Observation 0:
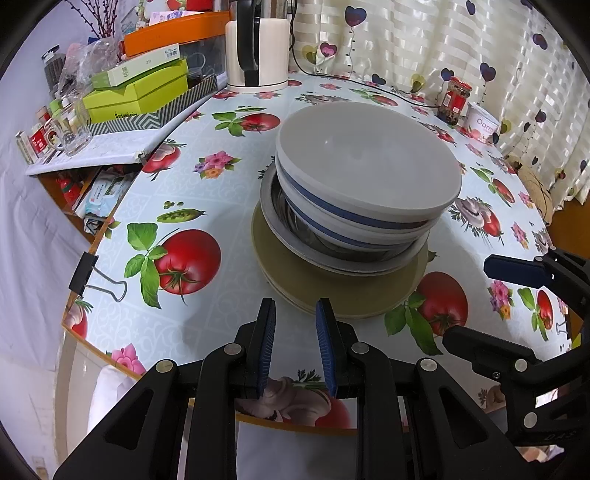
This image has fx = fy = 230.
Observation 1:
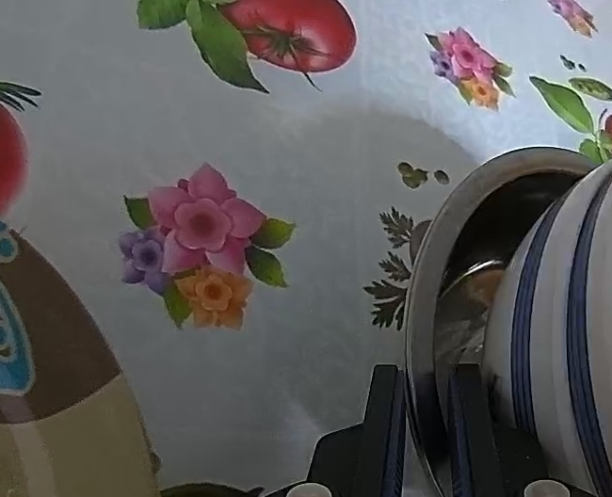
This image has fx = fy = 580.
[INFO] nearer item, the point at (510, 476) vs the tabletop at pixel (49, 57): The point at (510, 476)
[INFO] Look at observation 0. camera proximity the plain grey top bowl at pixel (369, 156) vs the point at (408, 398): The point at (408, 398)
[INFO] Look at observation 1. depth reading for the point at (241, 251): 19 centimetres
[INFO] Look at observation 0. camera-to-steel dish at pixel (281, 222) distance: 14 centimetres
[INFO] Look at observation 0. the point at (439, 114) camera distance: 43 centimetres
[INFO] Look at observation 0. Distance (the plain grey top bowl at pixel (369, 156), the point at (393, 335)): 14 centimetres
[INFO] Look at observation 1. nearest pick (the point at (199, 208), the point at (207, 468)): The point at (207, 468)
